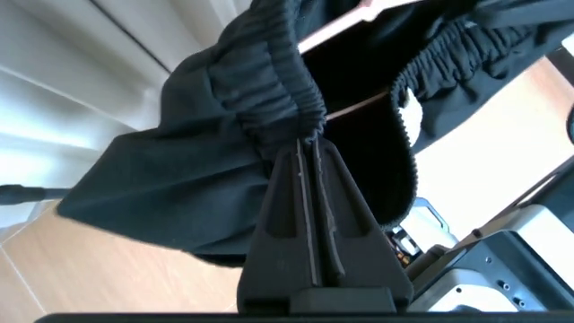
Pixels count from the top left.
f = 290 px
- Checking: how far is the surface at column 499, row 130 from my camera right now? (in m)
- About 1.27 meters
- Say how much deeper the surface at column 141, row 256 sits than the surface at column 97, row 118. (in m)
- About 0.26 meters
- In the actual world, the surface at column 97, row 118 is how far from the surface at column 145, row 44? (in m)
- About 0.40 meters
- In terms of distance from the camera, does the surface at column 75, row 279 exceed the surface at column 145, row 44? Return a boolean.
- True
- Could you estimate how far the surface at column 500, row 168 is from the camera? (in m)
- About 1.24 meters
